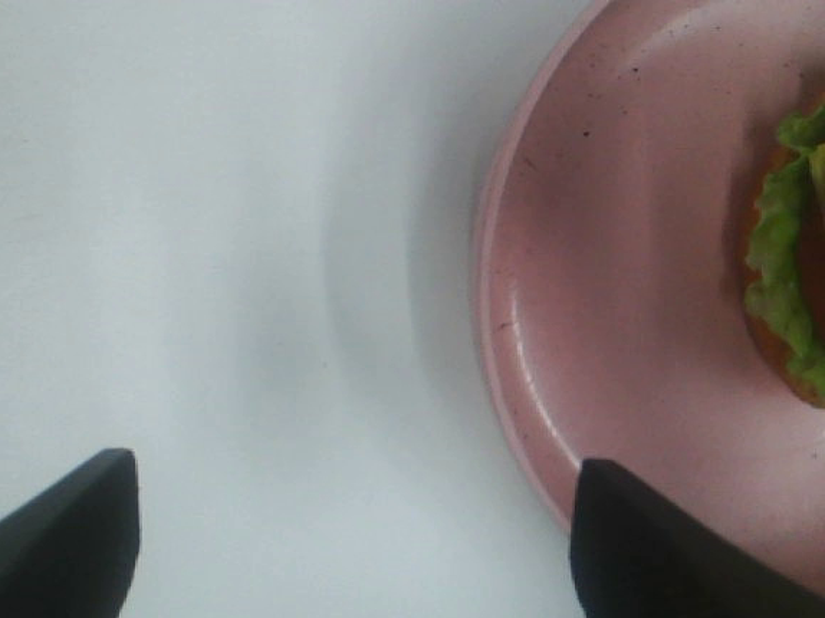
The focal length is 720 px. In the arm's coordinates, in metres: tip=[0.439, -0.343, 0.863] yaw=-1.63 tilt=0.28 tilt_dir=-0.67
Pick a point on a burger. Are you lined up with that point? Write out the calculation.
Burger: at (782, 250)
Spot straight below the gripper: (317, 400)
Offset right in the image ≈ 0.131 m
Offset up in the image ≈ 0.046 m
Image right, in the arm's axes = (cos(yaw), sin(yaw)) = (cos(-1.63), sin(-1.63)) = (-0.059, -0.998)
Image up, in the arm's axes = (-sin(yaw), cos(yaw)) = (0.998, -0.059)
Move = offset right · image right + offset up · image up = 0.131 · (-0.059, -0.998) + 0.046 · (0.998, -0.059) = (0.038, -0.133) m
New position = tip + move = (0.439, -0.343) + (0.038, -0.133) = (0.477, -0.476) m
Distance to move = √(0.038² + (-0.133)²) = 0.138 m
Lined up (within 0.02 m)? 0.138 ≥ 0.02, so no
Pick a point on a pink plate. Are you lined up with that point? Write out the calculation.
Pink plate: at (621, 358)
Spot straight below the gripper: (317, 400)
Offset right in the image ≈ 0.093 m
Offset up in the image ≈ 0.012 m
Image right, in the arm's axes = (cos(yaw), sin(yaw)) = (cos(-1.63), sin(-1.63)) = (-0.059, -0.998)
Image up, in the arm's axes = (-sin(yaw), cos(yaw)) = (0.998, -0.059)
Move = offset right · image right + offset up · image up = 0.093 · (-0.059, -0.998) + 0.012 · (0.998, -0.059) = (0.006, -0.094) m
New position = tip + move = (0.439, -0.343) + (0.006, -0.094) = (0.445, -0.437) m
Distance to move = √(0.006² + (-0.094)²) = 0.094 m
Lined up (within 0.02 m)? 0.094 ≥ 0.02, so no
